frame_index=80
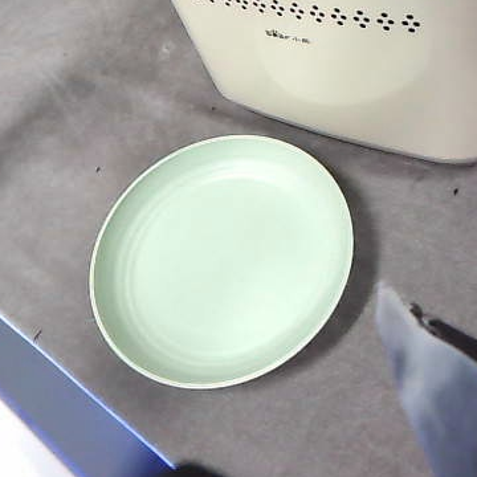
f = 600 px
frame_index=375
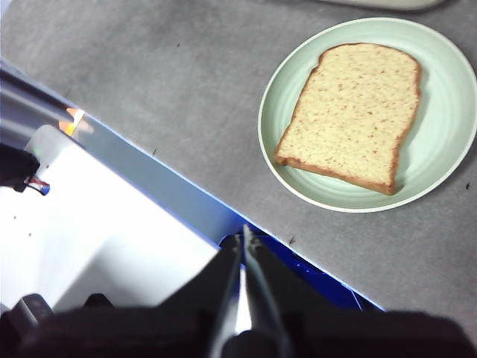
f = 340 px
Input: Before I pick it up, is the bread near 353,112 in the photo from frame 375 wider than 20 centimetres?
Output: no
